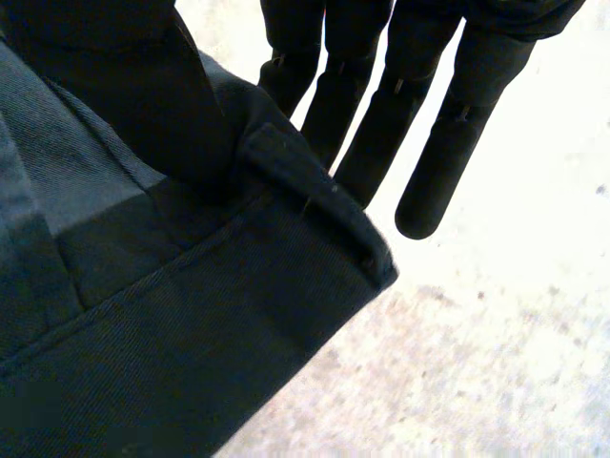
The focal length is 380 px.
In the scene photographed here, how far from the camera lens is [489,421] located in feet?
1.67

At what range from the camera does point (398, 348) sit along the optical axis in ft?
1.80

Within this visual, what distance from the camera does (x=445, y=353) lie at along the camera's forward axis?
1.753 feet

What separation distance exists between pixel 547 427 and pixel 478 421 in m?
0.08

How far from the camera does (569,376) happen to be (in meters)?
0.50

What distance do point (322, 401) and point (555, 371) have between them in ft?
1.06

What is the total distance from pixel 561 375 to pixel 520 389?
56 millimetres

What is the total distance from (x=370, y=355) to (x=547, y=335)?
243 millimetres

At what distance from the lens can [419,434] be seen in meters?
0.52

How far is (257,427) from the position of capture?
587mm

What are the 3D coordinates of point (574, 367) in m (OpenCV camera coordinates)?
(0.364, 0.189, 0.496)

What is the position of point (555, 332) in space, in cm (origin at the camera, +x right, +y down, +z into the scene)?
(34.6, 14.5, 50.7)

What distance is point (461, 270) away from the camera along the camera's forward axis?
545mm

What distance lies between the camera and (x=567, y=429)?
1.600ft

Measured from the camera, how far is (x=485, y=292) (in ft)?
1.75

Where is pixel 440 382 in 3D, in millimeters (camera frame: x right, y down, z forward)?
(197, 222, 530)

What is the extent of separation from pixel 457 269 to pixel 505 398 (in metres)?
0.18

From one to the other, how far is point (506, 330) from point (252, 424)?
407 millimetres
